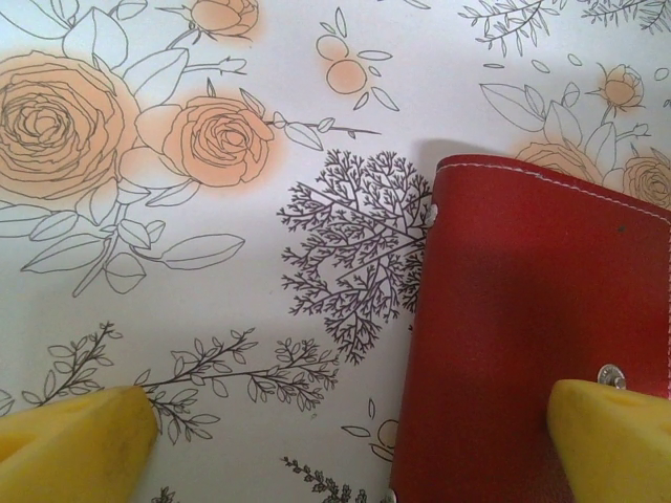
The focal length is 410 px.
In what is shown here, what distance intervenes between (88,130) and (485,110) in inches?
4.57

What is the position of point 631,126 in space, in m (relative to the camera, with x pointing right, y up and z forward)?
(0.106, 0.046, 0.146)

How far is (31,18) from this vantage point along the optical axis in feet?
0.340

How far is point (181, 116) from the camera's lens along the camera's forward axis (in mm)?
108

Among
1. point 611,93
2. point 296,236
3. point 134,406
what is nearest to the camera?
point 134,406

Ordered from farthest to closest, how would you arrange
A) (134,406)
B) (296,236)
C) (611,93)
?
(611,93) > (296,236) > (134,406)

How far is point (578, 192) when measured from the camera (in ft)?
0.339

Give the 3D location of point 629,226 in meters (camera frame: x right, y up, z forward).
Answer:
(0.076, 0.007, 0.106)

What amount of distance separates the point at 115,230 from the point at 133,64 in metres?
0.045

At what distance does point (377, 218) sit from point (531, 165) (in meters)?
0.042

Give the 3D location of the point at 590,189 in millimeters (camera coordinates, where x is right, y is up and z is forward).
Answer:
(65, 16, 104)

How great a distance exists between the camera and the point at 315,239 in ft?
0.364

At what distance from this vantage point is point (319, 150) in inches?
4.56

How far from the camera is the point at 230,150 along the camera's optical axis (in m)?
0.110

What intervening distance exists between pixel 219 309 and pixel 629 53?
0.567ft

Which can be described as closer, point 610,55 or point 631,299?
point 631,299

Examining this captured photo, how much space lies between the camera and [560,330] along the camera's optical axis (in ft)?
0.319

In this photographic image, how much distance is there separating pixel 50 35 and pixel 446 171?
0.355 feet

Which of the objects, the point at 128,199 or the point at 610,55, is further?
the point at 610,55

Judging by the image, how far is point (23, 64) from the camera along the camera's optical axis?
0.101 meters

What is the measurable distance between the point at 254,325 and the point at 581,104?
134 millimetres

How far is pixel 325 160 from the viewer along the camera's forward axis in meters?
0.116
